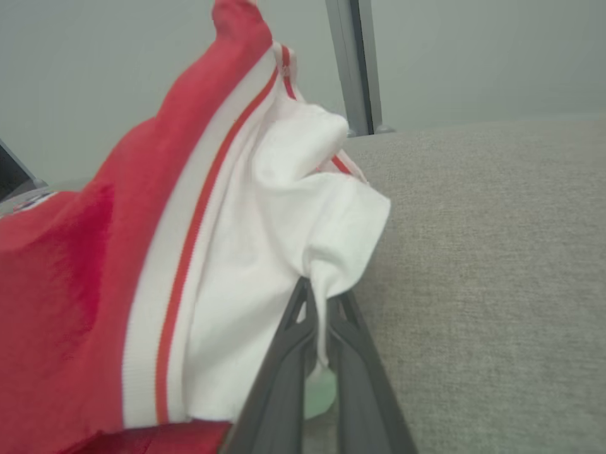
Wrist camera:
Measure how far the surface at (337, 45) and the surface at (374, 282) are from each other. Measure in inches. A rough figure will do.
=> 21
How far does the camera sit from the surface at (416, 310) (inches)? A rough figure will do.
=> 5
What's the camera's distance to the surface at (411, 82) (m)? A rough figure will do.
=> 0.54
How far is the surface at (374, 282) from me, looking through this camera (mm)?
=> 148
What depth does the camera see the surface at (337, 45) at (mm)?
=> 548
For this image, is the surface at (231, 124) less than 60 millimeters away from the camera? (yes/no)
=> no
